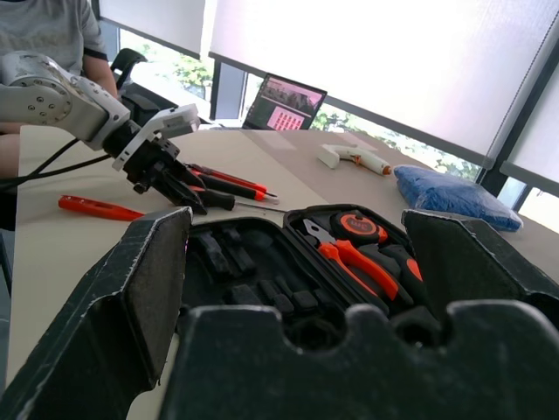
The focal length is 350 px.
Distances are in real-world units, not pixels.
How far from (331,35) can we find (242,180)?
0.818 meters

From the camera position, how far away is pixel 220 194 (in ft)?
1.451

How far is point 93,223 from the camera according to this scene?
0.361 meters

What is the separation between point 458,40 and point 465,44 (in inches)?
0.79

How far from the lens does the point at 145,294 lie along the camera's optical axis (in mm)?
65

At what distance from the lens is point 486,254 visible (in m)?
0.067

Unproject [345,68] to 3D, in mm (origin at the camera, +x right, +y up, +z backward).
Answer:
(213, 423, -1060)

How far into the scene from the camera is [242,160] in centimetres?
61.1

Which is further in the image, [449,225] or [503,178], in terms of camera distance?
[503,178]

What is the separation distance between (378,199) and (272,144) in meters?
0.259

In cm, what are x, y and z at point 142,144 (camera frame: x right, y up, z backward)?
(-14.5, 6.8, -37.6)

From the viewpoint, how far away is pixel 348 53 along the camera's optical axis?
3.434 feet

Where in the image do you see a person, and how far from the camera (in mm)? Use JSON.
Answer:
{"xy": [44, 25], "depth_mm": 867}

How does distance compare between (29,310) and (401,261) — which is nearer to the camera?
(29,310)

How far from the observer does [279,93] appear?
3.509 feet

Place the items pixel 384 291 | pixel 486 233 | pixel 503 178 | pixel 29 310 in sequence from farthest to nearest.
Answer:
pixel 503 178, pixel 384 291, pixel 29 310, pixel 486 233

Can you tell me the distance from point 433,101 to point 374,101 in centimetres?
17.1

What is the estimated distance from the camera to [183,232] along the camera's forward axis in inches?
3.84
